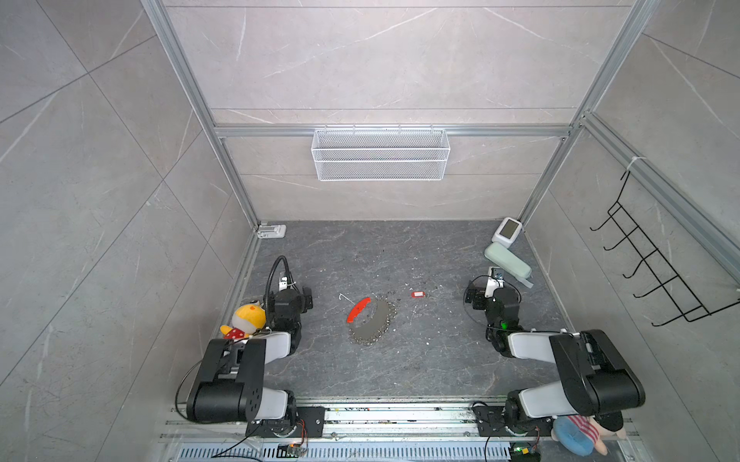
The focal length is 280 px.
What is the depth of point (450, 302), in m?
0.988
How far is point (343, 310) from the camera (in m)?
0.965
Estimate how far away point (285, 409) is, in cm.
64.5
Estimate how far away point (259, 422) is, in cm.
67.8
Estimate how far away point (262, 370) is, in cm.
48.8
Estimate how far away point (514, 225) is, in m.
1.169
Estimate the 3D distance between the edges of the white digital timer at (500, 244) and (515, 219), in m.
0.149
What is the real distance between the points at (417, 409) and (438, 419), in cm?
6.1
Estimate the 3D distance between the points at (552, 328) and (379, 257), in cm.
64.3
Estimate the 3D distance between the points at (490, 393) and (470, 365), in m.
0.087
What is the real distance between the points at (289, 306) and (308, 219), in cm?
62.4
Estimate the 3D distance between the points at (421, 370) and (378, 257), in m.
0.442
